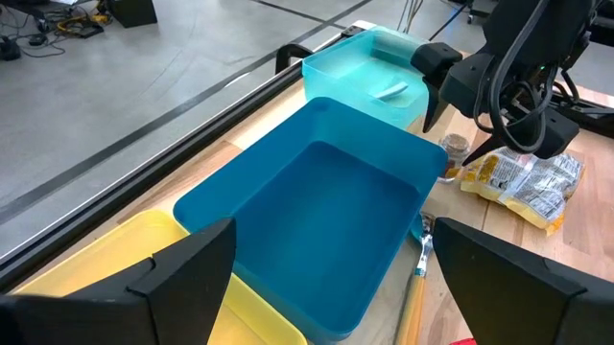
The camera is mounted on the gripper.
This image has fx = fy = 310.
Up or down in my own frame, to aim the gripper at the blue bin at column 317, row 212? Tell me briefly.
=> You'd move down.
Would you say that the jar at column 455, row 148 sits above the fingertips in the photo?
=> Yes.
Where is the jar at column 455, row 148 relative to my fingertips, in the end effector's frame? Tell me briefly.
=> You'd move 6.8 inches right, 1.8 inches down and 11.1 inches forward.
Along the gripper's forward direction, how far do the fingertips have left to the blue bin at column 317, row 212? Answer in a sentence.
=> Projected onto the approach axis, the distance from the fingertips to the blue bin at column 317, row 212 comes to 9.2 inches.
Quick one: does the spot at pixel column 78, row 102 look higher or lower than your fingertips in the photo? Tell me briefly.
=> The spot at pixel column 78, row 102 is higher in the photo.
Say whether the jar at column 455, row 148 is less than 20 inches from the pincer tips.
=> Yes
